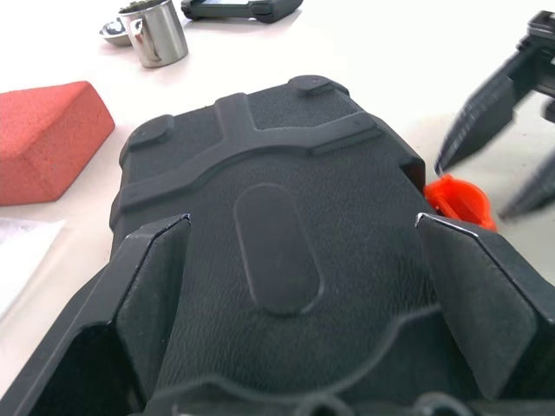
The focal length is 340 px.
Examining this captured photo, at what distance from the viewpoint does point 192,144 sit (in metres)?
0.187

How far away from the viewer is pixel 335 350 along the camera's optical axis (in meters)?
0.096

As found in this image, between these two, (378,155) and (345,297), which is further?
(378,155)

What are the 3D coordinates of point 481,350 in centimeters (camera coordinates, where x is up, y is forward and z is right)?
(-2.9, 7.1, 4.3)

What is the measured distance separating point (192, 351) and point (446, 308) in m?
0.072

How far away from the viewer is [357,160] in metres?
0.151

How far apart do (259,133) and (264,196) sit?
1.80 inches

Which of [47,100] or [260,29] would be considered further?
[260,29]

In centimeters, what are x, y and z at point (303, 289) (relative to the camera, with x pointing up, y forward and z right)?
(-2.6, 11.0, 0.9)

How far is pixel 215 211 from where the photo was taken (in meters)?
0.141

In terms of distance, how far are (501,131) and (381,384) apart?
0.152 metres

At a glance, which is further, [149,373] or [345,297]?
[345,297]

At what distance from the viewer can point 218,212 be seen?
0.460 ft

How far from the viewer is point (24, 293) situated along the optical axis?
19.2 centimetres

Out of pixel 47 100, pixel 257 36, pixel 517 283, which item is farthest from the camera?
pixel 257 36

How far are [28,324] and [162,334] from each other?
0.498ft

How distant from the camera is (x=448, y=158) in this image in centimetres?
17.0

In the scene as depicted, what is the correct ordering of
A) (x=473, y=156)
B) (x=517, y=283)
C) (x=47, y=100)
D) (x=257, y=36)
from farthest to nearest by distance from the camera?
(x=257, y=36), (x=47, y=100), (x=473, y=156), (x=517, y=283)

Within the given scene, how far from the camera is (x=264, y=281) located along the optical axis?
0.114m

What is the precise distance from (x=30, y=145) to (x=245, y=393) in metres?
0.250

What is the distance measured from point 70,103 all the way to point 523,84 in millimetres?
318

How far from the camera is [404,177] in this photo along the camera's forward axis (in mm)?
140

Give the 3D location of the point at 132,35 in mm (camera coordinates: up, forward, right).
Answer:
(210, 407, -174)
